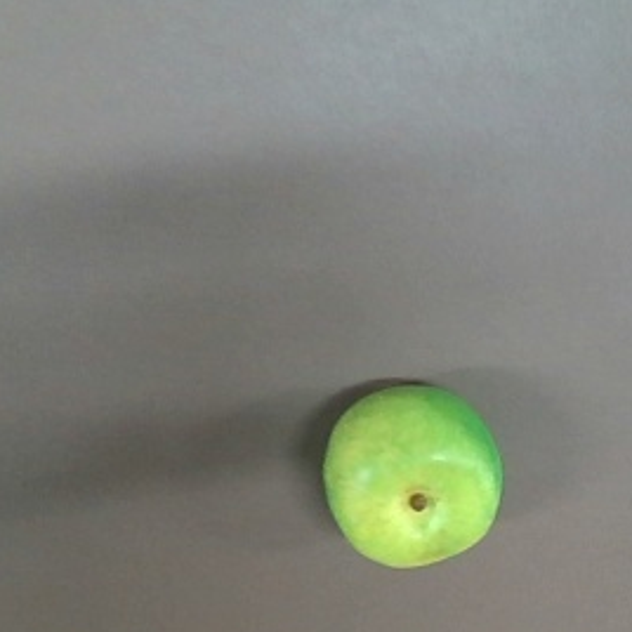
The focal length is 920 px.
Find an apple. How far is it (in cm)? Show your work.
Position in the image: (413, 477)
Edge pixels: (384, 390), (441, 560)
Span in the image = √((441 - 384)² + (560 - 390)²) = 179 px
Physical span ≈ 8.1 cm
Depth = focal length · physical span / span in the image = 920 · 8.1 / 179 = 41.6 cm
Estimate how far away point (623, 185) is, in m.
0.42
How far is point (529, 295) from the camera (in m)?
0.43
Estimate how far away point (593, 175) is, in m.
0.41
